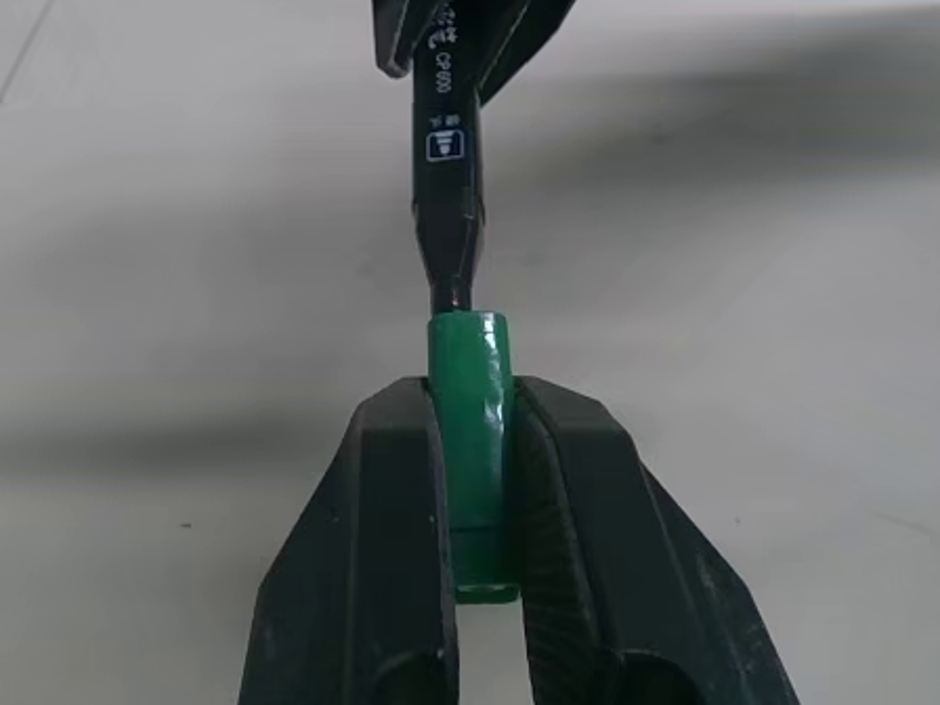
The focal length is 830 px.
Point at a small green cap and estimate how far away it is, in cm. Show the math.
Position in the image: (471, 443)
Edge pixels: (465, 310), (490, 601)
Apparent span = sqrt((490 - 465)^2 + (601 - 310)^2) = 292 px
Actual span ≈ 3.4 cm
Depth = focal length * actual span / apparent span = 830 * 3.4 / 292 = 9.7 cm
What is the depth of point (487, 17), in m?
0.11
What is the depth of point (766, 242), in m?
0.22
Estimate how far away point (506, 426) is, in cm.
9.4
